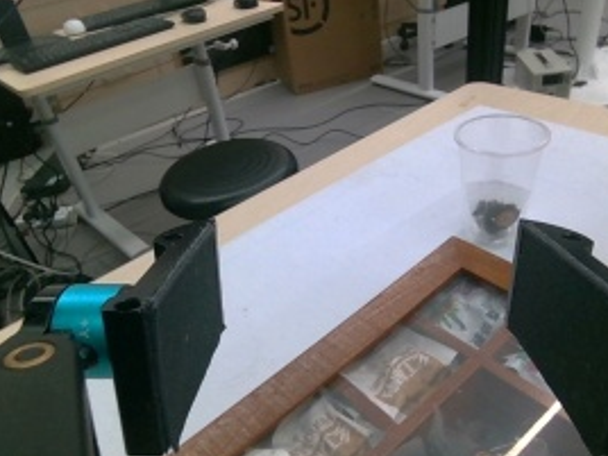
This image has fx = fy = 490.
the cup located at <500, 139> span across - 0.06 m
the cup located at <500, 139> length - 0.09 m
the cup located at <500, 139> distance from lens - 0.41 m
